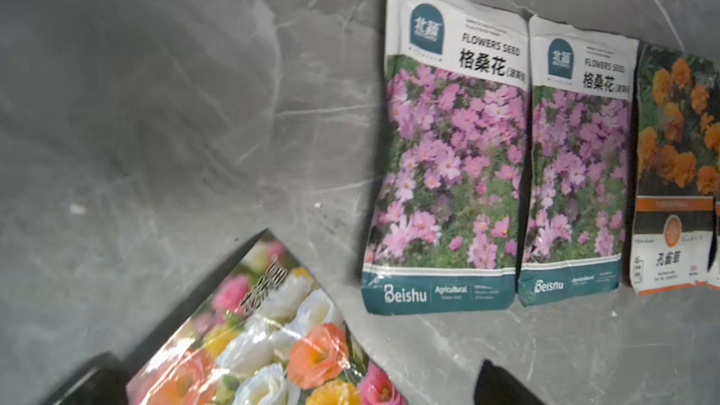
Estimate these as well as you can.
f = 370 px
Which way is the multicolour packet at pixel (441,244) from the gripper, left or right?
Right
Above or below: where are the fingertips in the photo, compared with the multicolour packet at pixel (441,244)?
Below
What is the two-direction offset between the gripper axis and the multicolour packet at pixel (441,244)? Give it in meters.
0.076 meters right, then 0.040 meters down
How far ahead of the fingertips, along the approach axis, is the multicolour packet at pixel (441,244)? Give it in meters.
0.109 meters
